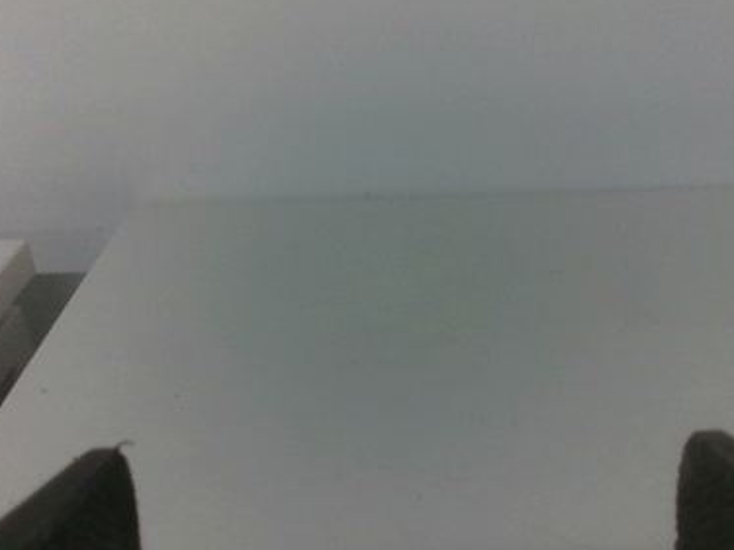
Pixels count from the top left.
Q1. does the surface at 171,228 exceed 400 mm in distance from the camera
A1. yes

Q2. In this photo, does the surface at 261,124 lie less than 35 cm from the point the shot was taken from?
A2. no

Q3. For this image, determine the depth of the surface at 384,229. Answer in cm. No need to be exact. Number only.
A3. 59

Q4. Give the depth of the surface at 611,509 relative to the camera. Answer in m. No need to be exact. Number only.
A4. 0.35

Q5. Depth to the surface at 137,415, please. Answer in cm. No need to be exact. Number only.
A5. 43

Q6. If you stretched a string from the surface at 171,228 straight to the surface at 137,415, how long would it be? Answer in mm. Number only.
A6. 214

